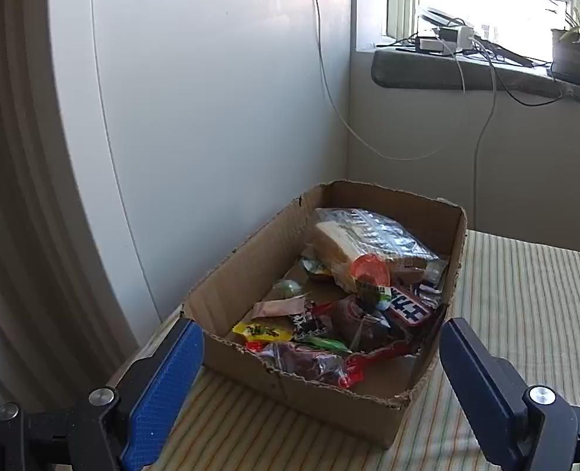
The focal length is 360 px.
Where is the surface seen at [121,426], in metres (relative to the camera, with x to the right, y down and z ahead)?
(-0.039, 0.043, 0.067)

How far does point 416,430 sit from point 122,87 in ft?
1.06

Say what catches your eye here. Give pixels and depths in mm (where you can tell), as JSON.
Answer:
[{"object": "big clear-wrapped packet", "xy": [370, 240]}, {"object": "cardboard box", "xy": [322, 387], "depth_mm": 183}, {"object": "white panel", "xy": [211, 82], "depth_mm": 332}, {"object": "window sill", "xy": [475, 76]}, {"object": "snacks", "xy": [352, 304], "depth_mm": 270}]

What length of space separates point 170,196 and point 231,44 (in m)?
0.17

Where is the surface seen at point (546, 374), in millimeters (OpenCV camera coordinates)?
(211, 120, 231)

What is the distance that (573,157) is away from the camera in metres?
0.57

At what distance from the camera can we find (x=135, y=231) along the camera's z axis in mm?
284

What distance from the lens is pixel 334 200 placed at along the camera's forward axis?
1.395 ft

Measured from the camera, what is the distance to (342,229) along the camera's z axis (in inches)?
12.76

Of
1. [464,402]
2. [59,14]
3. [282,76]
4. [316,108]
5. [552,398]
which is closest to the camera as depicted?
[552,398]

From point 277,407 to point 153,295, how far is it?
0.515 feet

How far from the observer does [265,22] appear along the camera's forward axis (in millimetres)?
385

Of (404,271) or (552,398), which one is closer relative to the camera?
(552,398)

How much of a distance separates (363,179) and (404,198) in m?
0.45

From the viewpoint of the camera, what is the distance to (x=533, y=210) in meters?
0.66

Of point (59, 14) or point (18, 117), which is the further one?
point (18, 117)

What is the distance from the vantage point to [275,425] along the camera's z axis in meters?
0.22

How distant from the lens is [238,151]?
1.340 ft
